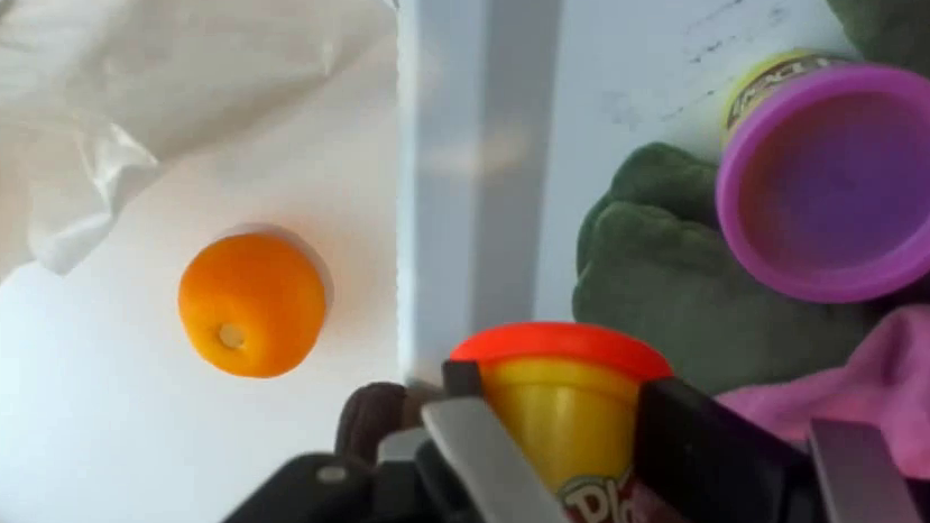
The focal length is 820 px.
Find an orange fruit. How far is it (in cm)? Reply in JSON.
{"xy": [254, 306], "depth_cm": 40.9}
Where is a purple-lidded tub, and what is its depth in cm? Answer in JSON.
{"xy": [852, 183], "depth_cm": 17.7}
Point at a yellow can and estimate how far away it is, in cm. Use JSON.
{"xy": [573, 443], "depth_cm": 14.7}
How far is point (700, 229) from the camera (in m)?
0.221
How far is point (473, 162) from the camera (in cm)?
23.7
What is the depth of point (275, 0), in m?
0.217
